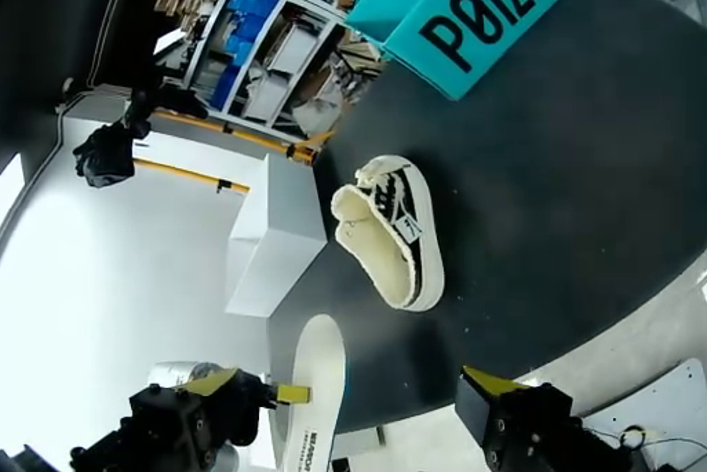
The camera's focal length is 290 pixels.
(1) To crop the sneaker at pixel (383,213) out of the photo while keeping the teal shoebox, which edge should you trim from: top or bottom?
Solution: bottom
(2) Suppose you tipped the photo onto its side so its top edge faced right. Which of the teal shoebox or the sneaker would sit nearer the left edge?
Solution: the sneaker
